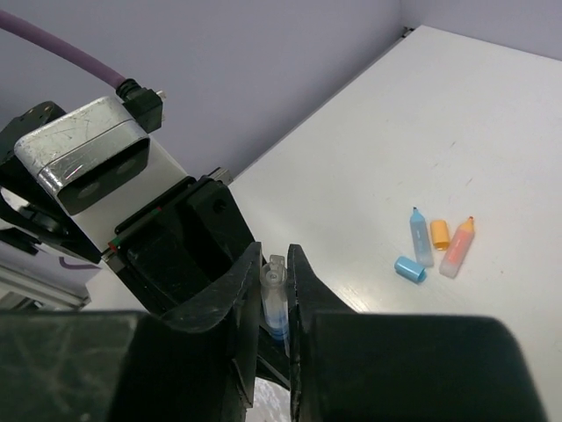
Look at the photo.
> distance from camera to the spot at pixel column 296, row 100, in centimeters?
It's about 80.2 cm away.
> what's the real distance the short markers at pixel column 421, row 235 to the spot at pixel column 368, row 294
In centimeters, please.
Roughly 12.3 cm.
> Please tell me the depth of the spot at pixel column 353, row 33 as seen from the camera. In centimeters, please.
80.1 cm from the camera.
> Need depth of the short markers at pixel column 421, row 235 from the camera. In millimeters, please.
534 mm, roughly.
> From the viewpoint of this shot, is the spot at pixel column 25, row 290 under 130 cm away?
yes
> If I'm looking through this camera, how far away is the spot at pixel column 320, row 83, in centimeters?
82.0 cm from the camera.
